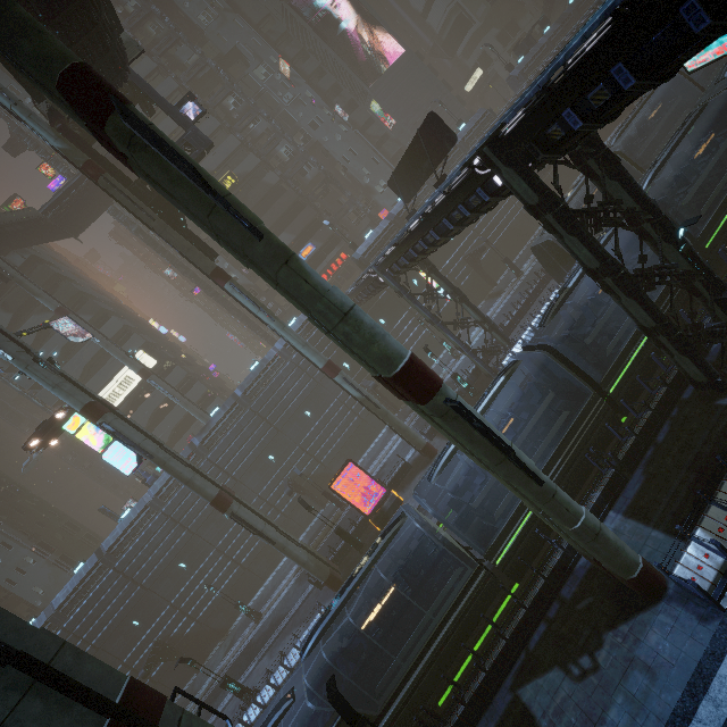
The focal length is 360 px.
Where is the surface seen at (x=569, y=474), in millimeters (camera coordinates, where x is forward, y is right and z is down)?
(14602, 8282, 4449)

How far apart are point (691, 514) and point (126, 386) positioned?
161 ft

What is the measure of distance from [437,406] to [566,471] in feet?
29.8

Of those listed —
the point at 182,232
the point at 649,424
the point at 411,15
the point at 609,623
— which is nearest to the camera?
the point at 609,623

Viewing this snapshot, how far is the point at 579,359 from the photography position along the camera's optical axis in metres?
17.8

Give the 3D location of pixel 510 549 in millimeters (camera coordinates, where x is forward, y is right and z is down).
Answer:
(13898, 5625, 7101)

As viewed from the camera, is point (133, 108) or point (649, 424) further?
point (649, 424)

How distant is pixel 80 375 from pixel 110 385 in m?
3.73

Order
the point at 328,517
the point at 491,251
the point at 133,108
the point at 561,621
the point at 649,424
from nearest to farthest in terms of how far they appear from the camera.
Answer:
the point at 133,108 < the point at 561,621 < the point at 649,424 < the point at 328,517 < the point at 491,251

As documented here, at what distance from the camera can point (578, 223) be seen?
11312 mm

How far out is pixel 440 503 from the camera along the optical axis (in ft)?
75.2

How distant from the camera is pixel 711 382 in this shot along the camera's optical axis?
505 inches

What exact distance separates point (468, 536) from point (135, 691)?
12431 millimetres

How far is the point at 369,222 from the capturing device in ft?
161

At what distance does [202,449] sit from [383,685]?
87.9 ft

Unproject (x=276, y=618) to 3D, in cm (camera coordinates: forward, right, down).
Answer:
(2817, -673, 1976)

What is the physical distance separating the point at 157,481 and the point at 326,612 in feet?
88.8

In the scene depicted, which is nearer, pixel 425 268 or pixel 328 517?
pixel 425 268

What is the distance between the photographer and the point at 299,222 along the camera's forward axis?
45.7 metres

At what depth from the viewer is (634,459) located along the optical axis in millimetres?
13562

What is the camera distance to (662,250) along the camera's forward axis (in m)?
12.2

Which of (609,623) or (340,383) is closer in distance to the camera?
(609,623)

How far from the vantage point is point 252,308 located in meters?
23.0
